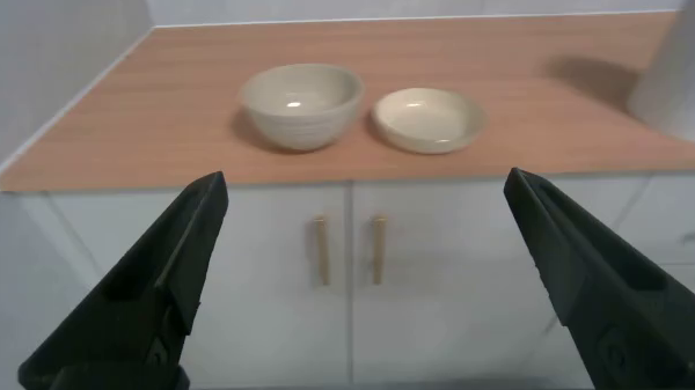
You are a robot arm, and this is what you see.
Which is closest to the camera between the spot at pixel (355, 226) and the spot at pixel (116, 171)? The spot at pixel (116, 171)
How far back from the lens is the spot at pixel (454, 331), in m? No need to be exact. 0.74 m
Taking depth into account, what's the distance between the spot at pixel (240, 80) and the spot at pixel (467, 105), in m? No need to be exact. 0.36 m
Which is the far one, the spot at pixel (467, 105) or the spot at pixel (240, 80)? The spot at pixel (240, 80)
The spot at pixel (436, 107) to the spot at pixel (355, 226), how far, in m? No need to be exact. 0.20 m
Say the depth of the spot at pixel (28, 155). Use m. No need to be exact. 0.44 m
